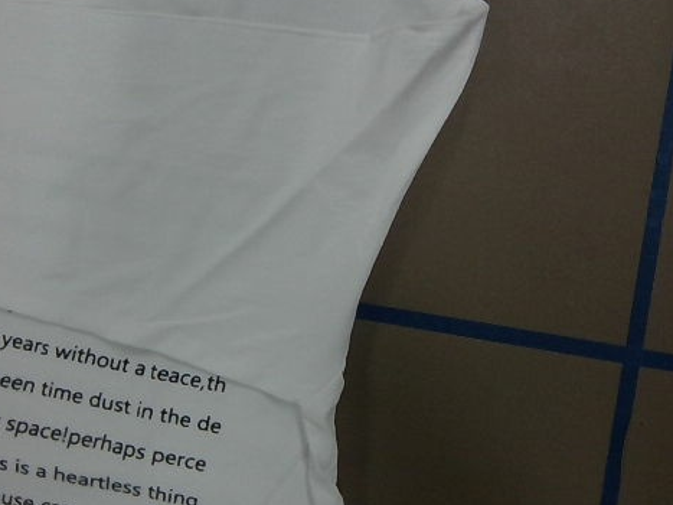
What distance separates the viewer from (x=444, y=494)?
387 mm

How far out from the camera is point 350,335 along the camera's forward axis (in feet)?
1.281

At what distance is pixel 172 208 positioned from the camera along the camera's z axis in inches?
15.46

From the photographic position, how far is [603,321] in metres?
0.381

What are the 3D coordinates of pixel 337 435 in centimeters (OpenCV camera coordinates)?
(0.1, 10.6, 39.1)

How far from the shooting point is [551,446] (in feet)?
1.257

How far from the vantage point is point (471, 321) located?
15.20 inches

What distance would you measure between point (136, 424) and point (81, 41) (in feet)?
0.741

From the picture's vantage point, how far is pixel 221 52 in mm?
393

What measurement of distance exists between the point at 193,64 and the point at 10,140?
11.5cm

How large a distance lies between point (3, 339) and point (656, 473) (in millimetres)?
386

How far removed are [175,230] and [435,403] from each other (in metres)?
0.182

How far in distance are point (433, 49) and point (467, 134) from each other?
0.174 feet

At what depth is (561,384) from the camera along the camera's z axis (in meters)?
0.383

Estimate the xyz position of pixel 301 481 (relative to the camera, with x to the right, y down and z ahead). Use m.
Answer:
(-0.019, 0.130, 0.386)

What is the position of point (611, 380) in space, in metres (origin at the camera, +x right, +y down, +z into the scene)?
(0.160, 0.074, 0.381)

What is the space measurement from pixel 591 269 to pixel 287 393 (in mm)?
190

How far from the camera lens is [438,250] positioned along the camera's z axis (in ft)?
1.271
